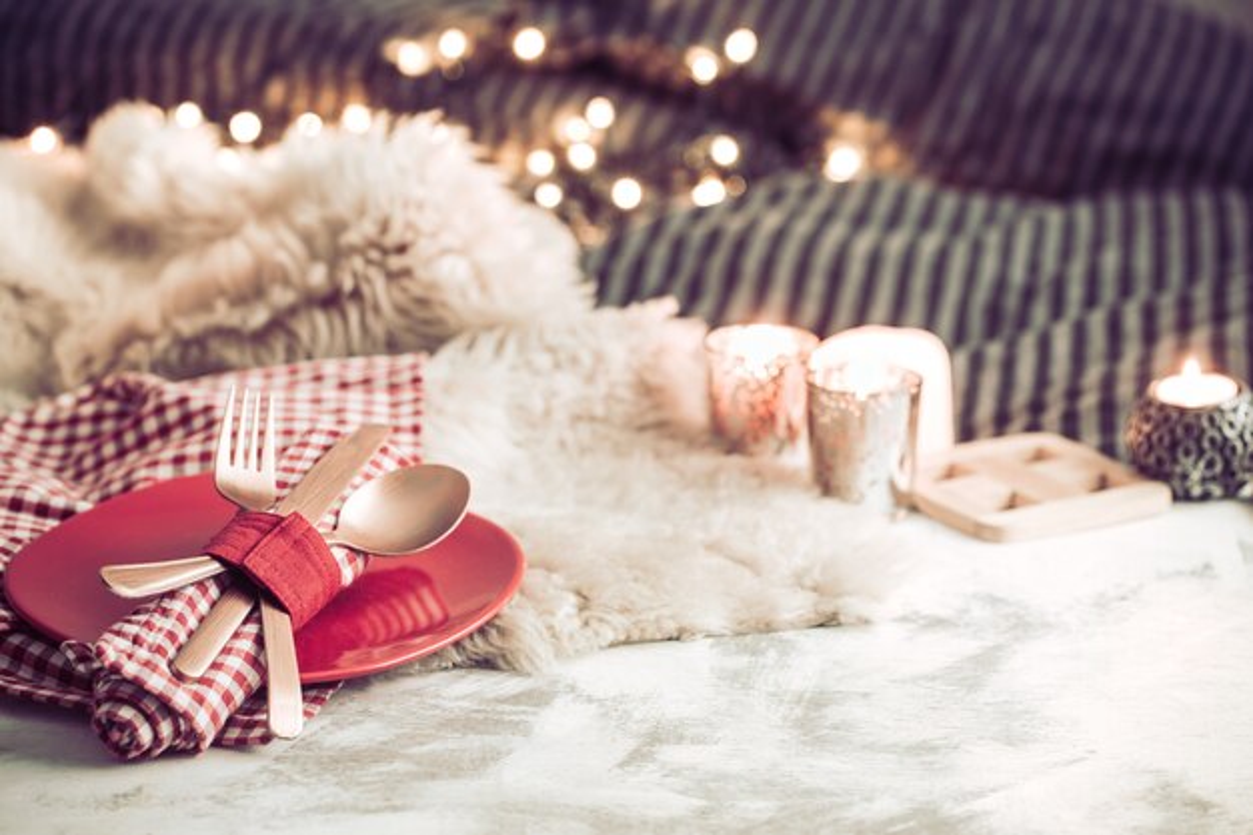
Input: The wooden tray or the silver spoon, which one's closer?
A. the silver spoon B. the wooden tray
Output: A. the silver spoon
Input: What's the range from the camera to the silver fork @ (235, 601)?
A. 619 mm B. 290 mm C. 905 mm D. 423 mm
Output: C. 905 mm
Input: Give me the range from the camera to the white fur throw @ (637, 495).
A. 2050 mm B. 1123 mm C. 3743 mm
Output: B. 1123 mm
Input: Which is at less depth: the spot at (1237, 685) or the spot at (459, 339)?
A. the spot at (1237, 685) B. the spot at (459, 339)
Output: A. the spot at (1237, 685)
